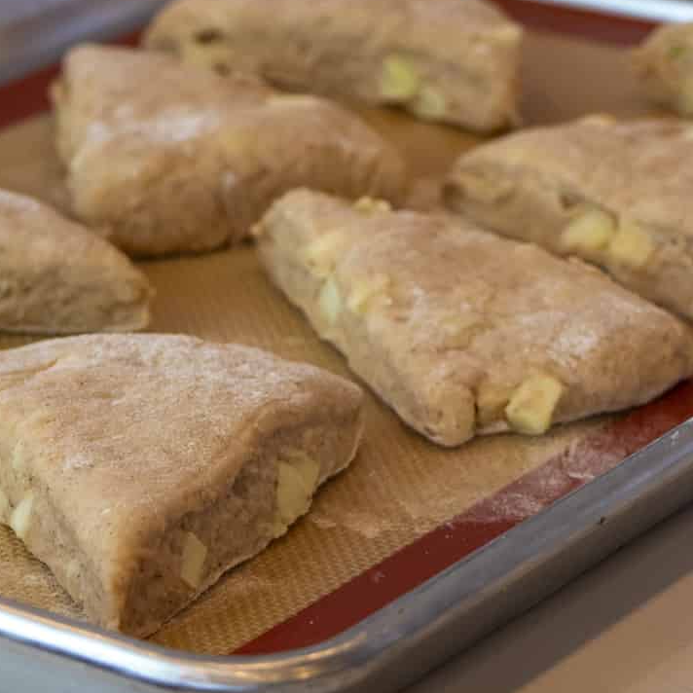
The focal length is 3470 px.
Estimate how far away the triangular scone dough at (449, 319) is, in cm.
81.0
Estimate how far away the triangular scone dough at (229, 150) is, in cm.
89.4
